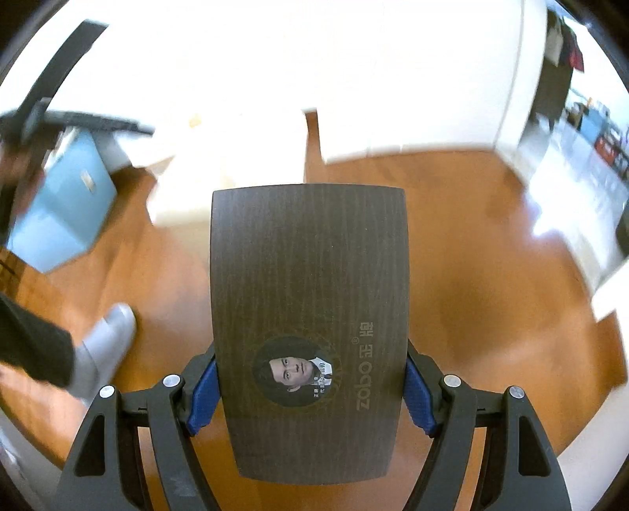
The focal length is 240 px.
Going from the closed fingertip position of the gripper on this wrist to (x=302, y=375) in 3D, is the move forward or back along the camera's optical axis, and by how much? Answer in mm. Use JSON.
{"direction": "back", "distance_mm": 38}

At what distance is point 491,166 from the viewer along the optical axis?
2.082 feet

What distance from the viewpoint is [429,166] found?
632 mm

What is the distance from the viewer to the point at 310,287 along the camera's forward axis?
93mm

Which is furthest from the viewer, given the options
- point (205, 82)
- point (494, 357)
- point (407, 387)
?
point (205, 82)

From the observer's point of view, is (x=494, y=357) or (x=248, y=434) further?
(x=494, y=357)

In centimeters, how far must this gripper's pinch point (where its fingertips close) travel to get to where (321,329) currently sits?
3.9

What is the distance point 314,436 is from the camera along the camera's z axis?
91 mm

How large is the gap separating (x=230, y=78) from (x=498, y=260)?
946 millimetres

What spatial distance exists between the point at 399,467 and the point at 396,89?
83.3 cm

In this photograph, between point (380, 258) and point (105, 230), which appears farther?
point (105, 230)

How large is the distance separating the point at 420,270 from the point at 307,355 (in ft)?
1.385

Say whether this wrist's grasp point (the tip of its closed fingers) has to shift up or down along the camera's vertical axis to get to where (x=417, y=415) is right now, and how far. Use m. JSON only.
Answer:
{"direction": "down", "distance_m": 0.019}

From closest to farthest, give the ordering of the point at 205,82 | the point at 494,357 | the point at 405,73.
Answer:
the point at 494,357 → the point at 405,73 → the point at 205,82

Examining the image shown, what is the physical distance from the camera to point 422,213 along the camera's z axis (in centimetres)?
53.0

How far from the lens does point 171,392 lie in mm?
66

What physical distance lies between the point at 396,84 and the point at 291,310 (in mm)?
680

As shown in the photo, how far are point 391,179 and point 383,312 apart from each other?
1.992 feet

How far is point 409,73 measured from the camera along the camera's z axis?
0.446 m

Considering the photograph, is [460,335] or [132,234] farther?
[132,234]

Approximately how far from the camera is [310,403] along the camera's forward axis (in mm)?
91

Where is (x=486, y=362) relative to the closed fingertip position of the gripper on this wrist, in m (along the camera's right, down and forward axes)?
(0.317, 0.133, 0.202)

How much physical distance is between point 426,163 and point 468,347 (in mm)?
558

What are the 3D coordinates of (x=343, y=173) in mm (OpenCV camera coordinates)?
(88, -270, 635)

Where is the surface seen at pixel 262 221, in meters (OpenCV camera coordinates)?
(-0.019, -0.019, 0.094)

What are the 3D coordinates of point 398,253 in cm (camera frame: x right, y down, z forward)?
(3.6, -0.7, 9.5)

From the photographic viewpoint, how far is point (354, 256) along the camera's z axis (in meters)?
0.094
